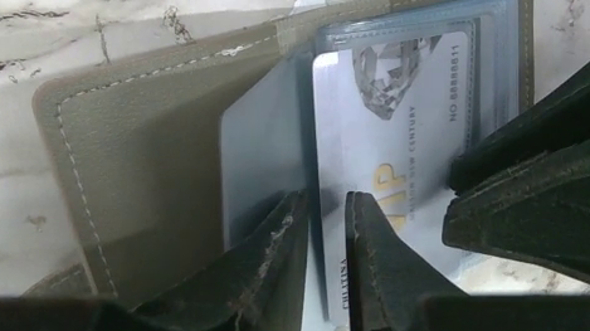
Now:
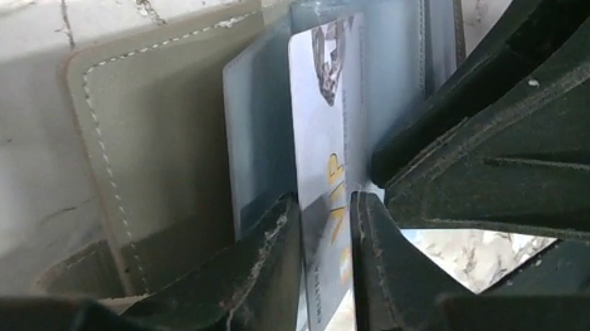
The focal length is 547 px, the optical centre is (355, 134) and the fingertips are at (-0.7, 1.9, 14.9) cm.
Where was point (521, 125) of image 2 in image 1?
out of view
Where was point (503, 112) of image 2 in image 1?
[582, 161]
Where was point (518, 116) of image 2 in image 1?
out of view
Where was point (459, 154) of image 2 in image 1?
[526, 193]
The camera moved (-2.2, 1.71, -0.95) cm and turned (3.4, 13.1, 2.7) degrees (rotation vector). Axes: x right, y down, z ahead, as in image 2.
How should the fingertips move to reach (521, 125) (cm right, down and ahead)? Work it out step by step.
Match in image 1: out of view, so can't triangulate
Estimated depth ≈ 15.6 cm
Right of the camera = (x - centre x) * depth / focal length = (521 - 355) * 15.6 / 547 = 4.7 cm
Down from the camera = (y - centre y) * depth / focal length = (125 - 134) * 15.6 / 547 = -0.3 cm
Offset = (right, down, depth) - fingertips = (4.7, -0.3, 15.6) - (-0.7, 1.9, 14.9) = (5.4, -2.2, 0.7) cm
Between the fingers? no
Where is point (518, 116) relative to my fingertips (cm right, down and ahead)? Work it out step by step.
Match in image 1: out of view, so can't triangulate
Estimated depth ≈ 15.2 cm
Right of the camera = (x - centre x) * depth / focal length = (518 - 355) * 15.2 / 547 = 4.5 cm
Down from the camera = (y - centre y) * depth / focal length = (116 - 134) * 15.2 / 547 = -0.5 cm
Offset = (right, down, depth) - fingertips = (4.5, -0.5, 15.2) - (-0.7, 1.9, 14.9) = (5.2, -2.4, 0.3) cm
Between the fingers? no
